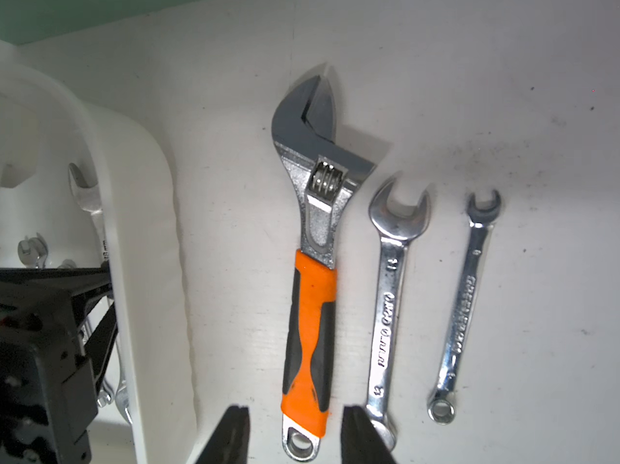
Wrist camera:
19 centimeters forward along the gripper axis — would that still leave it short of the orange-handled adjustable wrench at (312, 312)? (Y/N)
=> N
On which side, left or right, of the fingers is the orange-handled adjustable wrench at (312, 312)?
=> My answer: right.
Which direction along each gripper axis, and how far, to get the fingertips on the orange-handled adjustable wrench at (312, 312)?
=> It's 1.3 centimeters right, 2.3 centimeters down and 7.7 centimeters forward in the gripper's frame.
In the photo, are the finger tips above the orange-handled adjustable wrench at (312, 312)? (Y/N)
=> N.
